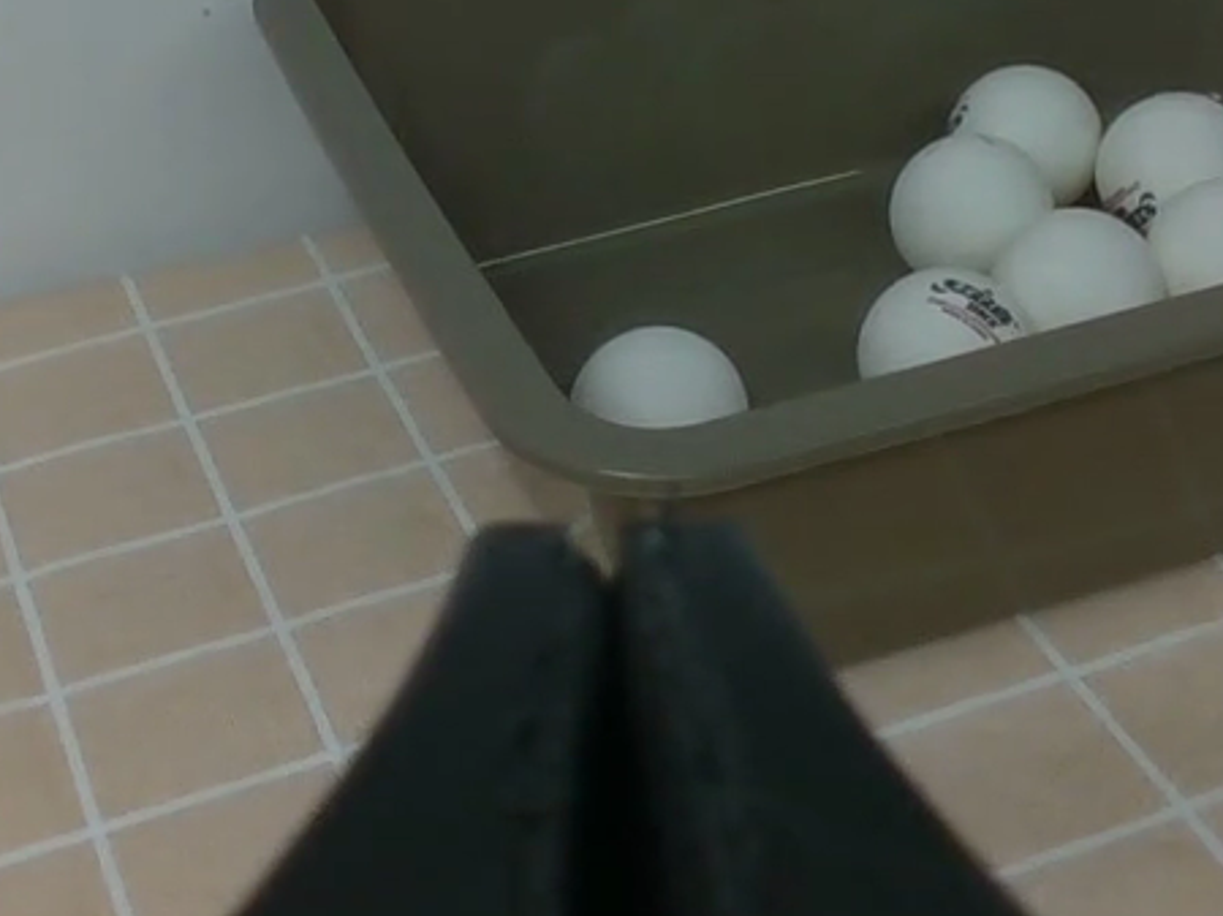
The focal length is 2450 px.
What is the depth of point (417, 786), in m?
0.09
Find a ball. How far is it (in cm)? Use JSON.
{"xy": [963, 202], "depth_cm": 60.0}
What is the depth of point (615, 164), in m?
0.65
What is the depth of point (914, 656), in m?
0.51
